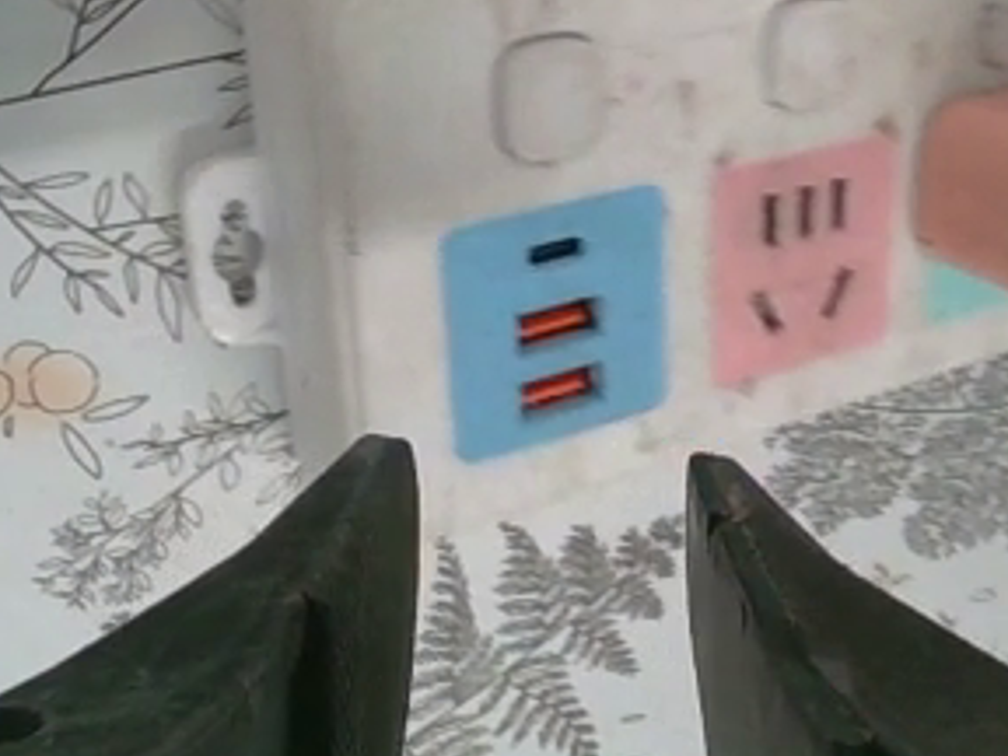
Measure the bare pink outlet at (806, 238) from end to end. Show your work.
Actual span ~ 3.3 cm
Endpoints: (806, 152), (806, 362)
Apparent span = 362 - 152 = 210 px
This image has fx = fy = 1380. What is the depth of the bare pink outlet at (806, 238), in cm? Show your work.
Depth = focal length * actual span / apparent span = 1380 * 3.3 / 210 = 21.7 cm
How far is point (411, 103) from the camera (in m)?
0.165
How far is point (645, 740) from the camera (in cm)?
26.5
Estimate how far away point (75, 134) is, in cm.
17.7
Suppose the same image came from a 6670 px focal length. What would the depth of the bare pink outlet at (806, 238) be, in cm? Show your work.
Depth = focal length * actual span / apparent span = 6670 * 3.3 / 210 = 104.8 cm
